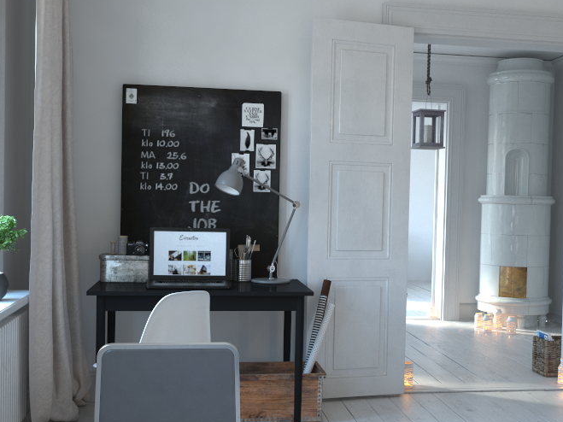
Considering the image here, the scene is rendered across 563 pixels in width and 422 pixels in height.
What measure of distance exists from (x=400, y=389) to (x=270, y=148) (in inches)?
68.4

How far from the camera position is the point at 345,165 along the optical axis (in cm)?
466

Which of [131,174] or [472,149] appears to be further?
[472,149]

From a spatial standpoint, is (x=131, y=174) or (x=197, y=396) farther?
(x=131, y=174)

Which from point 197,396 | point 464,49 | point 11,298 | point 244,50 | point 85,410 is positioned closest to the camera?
point 197,396

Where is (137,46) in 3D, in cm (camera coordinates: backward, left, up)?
(-464, 87, 99)

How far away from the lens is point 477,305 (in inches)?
311

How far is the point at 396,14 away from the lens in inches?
188

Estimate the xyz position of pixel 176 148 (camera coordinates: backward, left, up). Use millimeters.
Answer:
(-4622, 631, 378)

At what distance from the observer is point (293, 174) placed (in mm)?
4764

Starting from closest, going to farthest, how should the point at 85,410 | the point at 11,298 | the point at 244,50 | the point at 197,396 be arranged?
the point at 197,396 → the point at 11,298 → the point at 85,410 → the point at 244,50

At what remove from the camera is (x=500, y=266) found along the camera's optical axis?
7.55 metres

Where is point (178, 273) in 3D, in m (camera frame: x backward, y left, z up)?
(-4.31, 0.58, -0.35)

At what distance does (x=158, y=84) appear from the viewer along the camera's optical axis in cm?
466

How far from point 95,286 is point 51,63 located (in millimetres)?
1166

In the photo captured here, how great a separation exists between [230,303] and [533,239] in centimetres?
446

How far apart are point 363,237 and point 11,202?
2040 millimetres

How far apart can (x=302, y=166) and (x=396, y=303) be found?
3.46 feet

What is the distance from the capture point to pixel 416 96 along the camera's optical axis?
790cm

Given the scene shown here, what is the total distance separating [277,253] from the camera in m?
4.49

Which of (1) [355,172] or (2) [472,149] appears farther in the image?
(2) [472,149]

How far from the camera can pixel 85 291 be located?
4.63 m

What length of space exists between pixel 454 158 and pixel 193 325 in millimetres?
5119
